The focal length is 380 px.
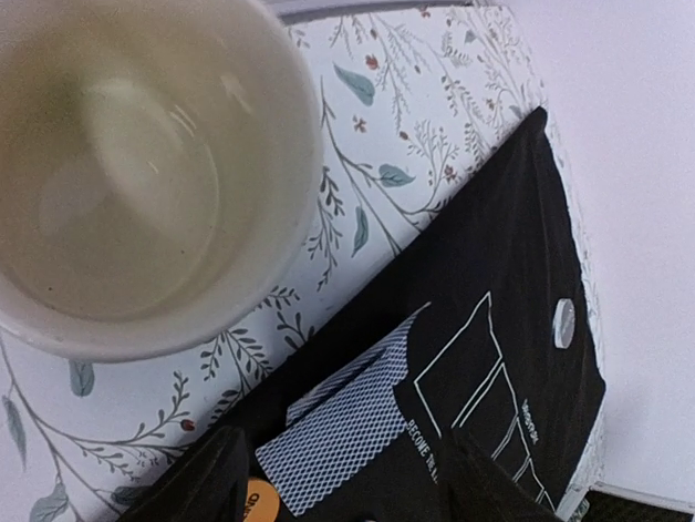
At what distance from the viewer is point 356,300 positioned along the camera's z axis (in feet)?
0.635

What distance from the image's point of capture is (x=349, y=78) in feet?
0.671

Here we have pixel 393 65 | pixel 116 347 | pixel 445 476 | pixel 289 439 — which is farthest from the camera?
pixel 393 65

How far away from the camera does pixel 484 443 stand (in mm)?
280

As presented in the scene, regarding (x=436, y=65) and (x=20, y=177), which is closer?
(x=20, y=177)

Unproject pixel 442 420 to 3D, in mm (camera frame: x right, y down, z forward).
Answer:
(66, 111, 241)

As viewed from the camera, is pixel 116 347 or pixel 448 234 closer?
pixel 116 347

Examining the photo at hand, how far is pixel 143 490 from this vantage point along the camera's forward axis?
123mm

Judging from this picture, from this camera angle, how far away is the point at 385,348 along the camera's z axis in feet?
0.628

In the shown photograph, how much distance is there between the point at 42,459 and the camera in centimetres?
9.9

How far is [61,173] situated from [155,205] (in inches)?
1.58

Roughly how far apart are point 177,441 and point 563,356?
431mm

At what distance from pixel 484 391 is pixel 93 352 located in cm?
28.2

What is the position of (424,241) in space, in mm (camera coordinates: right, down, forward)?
(47, -12, 225)

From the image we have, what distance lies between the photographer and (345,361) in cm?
18.4

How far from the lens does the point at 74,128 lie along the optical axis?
4.30 inches

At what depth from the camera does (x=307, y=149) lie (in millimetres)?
85

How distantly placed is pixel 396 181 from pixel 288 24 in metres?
0.113

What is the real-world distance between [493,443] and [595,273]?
0.385 m

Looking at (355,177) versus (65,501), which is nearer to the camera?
(65,501)

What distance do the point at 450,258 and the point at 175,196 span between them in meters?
0.170

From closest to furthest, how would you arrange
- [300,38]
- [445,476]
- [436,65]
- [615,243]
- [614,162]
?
1. [445,476]
2. [300,38]
3. [436,65]
4. [614,162]
5. [615,243]

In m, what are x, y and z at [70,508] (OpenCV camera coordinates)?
(-0.113, 0.102, 0.102)
